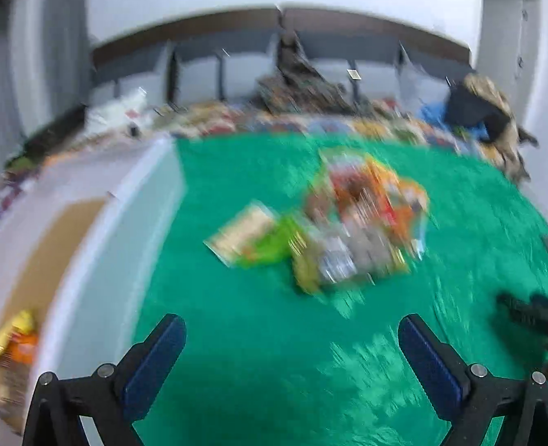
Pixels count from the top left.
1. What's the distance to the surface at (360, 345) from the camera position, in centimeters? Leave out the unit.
21.6
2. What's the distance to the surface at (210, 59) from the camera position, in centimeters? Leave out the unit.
108.9
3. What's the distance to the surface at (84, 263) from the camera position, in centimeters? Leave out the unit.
17.0
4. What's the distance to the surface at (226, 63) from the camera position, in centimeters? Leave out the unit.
109.3
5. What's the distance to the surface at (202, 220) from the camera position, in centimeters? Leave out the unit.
36.6
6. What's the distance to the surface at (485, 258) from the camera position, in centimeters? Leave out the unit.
28.8
